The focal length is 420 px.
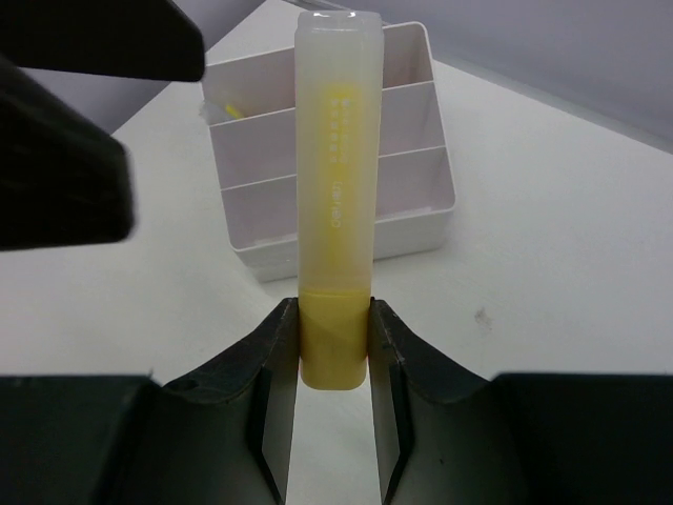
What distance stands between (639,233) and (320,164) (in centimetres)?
38.7

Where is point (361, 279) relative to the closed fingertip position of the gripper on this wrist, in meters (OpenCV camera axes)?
(0.009, -0.012, -0.020)

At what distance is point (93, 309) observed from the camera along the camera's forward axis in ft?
1.337

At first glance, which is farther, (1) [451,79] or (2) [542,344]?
(1) [451,79]

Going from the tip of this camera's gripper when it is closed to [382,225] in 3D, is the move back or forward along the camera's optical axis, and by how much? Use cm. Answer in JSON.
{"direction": "forward", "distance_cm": 18.8}

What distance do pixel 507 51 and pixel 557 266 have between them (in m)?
0.270

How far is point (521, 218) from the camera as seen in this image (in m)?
0.398

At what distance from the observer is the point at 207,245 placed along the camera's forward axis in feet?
1.396

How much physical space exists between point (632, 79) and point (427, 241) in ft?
0.909

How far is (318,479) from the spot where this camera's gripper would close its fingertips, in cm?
22.9

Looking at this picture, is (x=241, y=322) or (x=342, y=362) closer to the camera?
(x=342, y=362)

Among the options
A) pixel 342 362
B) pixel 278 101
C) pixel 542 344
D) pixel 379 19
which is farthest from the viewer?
pixel 278 101

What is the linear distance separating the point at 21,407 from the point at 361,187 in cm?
9.8

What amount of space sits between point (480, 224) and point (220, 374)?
0.363m

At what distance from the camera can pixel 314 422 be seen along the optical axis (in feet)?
1.103

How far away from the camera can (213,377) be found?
3.04 inches

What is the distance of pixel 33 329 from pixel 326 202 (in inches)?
16.56

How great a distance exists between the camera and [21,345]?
399mm

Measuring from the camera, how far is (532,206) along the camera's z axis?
0.402m

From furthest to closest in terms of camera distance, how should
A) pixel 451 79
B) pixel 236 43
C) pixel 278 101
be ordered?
pixel 236 43, pixel 451 79, pixel 278 101

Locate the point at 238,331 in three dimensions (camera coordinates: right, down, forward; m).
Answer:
(-0.087, 0.074, 0.379)

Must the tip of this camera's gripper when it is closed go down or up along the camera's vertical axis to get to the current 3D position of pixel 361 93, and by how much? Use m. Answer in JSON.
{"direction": "up", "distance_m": 0.063}

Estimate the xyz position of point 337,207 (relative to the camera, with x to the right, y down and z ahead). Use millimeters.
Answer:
(1, -12, 119)

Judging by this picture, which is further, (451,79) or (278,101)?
(451,79)

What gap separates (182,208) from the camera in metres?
0.451

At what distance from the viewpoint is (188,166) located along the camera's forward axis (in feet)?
1.565

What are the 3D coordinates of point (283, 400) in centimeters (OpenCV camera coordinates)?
(-1.1, 3.4, 9.4)
